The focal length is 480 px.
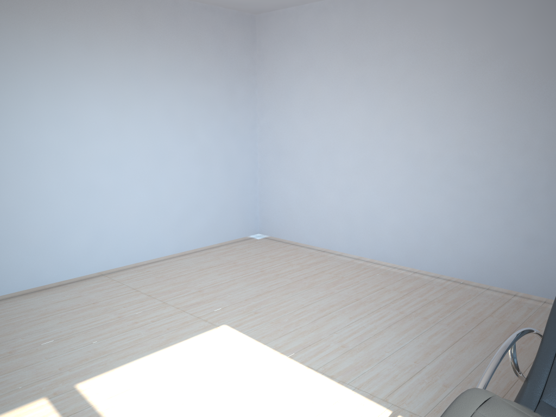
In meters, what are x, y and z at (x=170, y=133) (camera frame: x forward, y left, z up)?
(5.48, 1.22, 0.85)

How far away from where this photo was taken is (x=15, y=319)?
156 inches

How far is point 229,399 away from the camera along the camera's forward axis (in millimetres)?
2817

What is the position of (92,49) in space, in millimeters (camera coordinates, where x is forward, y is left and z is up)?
(4712, 1815, 1560)

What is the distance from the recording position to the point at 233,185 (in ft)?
20.6

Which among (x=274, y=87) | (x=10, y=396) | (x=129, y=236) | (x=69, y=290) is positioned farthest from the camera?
(x=274, y=87)

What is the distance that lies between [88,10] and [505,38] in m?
3.87

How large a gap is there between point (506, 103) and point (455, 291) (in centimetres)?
178

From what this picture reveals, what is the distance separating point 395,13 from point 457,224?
2222 mm

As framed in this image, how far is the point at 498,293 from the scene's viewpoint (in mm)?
4508

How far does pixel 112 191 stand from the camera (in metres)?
5.05

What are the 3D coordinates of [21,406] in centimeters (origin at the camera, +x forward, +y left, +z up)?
(275, 146, -113)

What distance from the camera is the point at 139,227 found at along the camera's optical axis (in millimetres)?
5340

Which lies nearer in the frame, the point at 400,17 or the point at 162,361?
the point at 162,361

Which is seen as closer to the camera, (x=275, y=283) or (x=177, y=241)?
(x=275, y=283)

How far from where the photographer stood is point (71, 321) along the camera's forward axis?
3.92m

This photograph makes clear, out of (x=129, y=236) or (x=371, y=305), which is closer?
(x=371, y=305)

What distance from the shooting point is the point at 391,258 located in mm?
5312

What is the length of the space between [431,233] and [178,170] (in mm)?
2906

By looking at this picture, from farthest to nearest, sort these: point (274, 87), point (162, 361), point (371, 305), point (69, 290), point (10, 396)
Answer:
point (274, 87) > point (69, 290) > point (371, 305) > point (162, 361) > point (10, 396)

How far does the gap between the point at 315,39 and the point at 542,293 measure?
3.59m

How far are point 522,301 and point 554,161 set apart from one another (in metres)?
1.26

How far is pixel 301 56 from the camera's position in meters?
5.79
